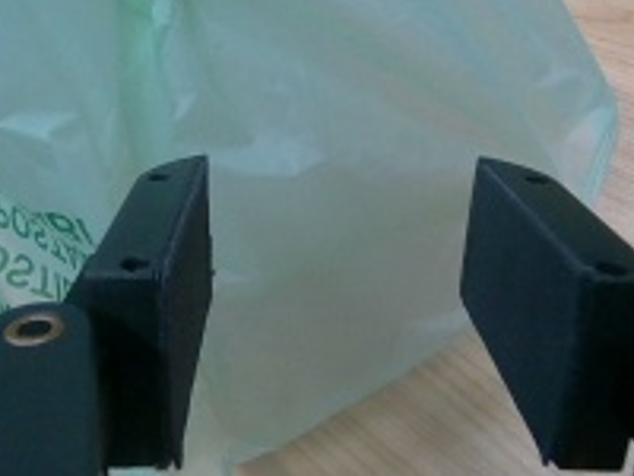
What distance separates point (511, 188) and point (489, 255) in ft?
0.034

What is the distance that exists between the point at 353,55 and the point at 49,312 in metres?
0.080

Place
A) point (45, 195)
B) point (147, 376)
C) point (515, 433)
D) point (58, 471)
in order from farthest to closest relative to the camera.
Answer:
point (515, 433)
point (45, 195)
point (147, 376)
point (58, 471)

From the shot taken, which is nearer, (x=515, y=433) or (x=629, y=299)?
(x=629, y=299)

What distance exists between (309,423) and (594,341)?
0.424 ft

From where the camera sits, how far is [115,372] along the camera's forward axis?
0.075 m

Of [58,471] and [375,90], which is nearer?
[58,471]

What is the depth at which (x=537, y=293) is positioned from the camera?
0.084 metres

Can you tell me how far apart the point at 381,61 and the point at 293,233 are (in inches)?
1.57

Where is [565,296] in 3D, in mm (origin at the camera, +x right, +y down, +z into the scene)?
(27, 6, 78)

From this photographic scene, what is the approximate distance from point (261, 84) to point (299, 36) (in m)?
0.011

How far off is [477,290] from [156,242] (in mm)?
50

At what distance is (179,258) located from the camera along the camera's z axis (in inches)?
3.12

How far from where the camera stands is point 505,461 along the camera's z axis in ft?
0.650

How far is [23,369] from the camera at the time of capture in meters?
0.063

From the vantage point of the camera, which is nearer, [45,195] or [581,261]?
[581,261]

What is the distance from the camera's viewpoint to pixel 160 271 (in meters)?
0.073

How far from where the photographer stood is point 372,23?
0.410 ft

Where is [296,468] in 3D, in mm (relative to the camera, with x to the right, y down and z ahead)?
(-6, 67, 207)

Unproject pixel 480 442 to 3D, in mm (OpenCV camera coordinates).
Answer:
(45, 57, 202)

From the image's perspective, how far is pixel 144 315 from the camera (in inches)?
2.87

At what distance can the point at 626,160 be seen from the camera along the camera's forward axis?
9.63 inches

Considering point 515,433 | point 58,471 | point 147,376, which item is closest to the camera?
point 58,471
